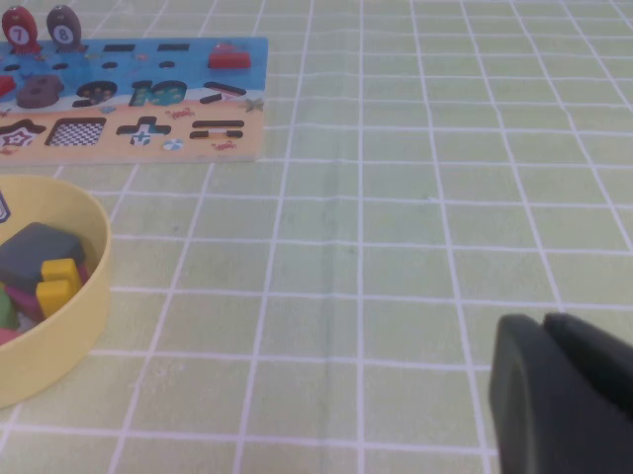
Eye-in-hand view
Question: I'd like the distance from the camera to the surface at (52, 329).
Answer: around 24.2 cm

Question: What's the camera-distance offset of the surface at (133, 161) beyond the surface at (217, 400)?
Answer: around 13.2 cm

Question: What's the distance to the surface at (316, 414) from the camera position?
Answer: around 25.1 cm

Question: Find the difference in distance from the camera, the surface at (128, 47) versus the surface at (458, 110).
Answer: around 7.6 cm

